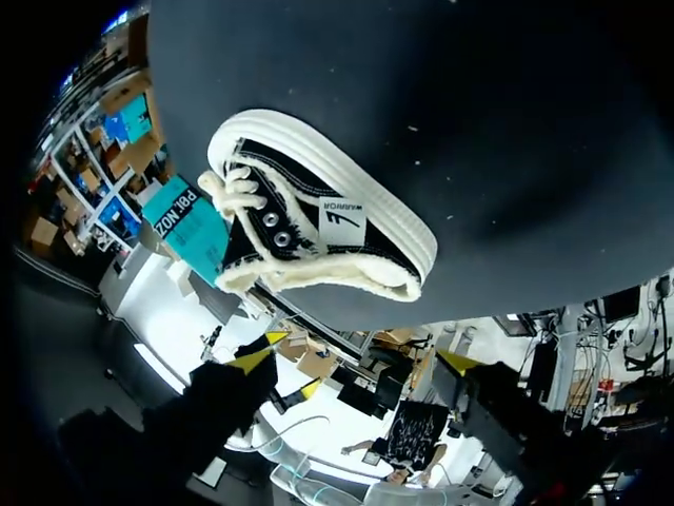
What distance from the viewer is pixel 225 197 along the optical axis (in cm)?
14.8

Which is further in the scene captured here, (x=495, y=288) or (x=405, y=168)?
(x=495, y=288)

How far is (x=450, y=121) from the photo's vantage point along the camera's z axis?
0.326ft

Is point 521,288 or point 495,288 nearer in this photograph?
point 521,288

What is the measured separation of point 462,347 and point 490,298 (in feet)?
5.633

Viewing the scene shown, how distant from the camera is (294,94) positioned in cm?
13.0

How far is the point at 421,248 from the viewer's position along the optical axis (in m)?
0.170

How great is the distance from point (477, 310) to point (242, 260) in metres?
0.252

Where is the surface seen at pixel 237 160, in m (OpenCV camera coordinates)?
(-0.096, -0.091, 0.152)

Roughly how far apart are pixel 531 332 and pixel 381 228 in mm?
1077

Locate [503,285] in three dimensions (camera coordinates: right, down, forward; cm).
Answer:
(14.8, 1.5, 17.7)

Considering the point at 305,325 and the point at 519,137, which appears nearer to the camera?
the point at 519,137

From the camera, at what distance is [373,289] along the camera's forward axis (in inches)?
8.41

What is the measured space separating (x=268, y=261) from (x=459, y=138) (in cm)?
14.2

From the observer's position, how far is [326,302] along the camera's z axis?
539 mm

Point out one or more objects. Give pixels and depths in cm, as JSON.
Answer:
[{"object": "sneaker", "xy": [317, 216], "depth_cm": 15.4}]

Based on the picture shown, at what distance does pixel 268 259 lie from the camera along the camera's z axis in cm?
13.3

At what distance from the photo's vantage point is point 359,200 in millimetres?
156
